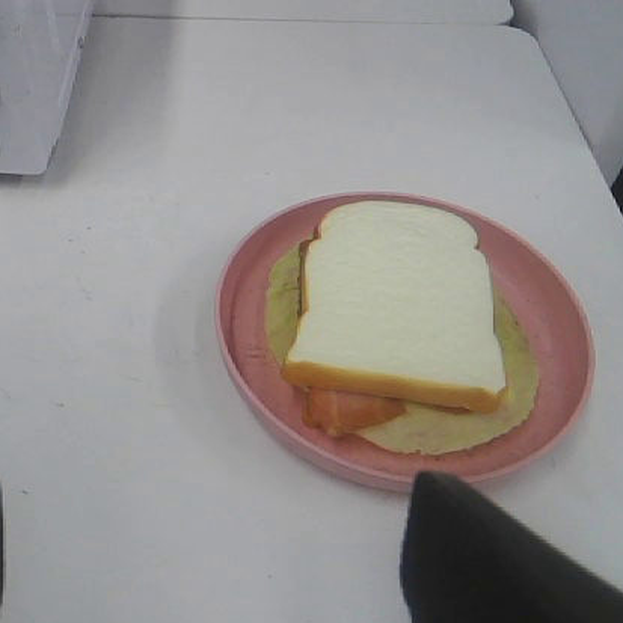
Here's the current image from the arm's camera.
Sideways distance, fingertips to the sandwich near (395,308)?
4.2in to the right

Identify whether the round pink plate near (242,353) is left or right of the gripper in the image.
right

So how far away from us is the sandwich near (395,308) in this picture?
~15.7in

